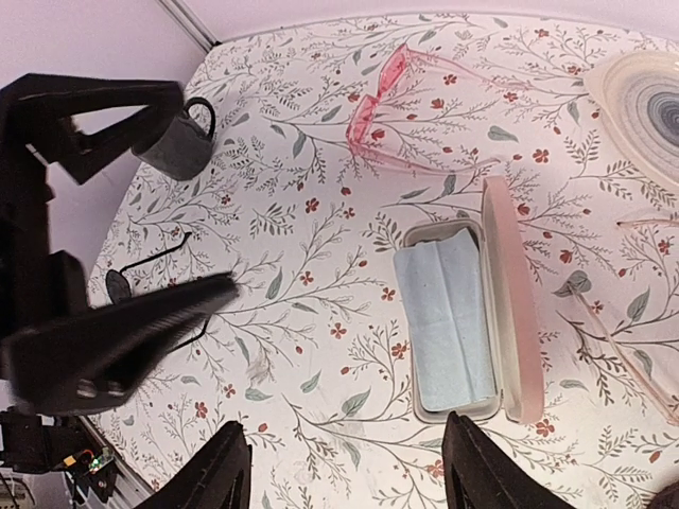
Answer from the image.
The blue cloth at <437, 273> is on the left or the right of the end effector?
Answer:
Right.
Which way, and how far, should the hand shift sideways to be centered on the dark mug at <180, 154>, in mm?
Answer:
211 mm to the left.
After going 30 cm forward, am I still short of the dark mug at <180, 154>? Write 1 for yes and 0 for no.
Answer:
1
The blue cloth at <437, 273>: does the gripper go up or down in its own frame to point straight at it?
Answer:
Down.
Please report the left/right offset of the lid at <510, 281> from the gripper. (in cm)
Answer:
9.8 cm to the right.
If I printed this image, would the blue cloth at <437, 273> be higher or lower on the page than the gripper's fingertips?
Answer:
Higher.
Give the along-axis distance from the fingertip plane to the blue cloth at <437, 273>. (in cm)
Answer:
~19.0 cm.
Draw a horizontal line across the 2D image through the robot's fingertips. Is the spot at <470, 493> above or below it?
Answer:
Below.
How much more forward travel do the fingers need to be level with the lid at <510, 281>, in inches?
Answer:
~4.2 in.
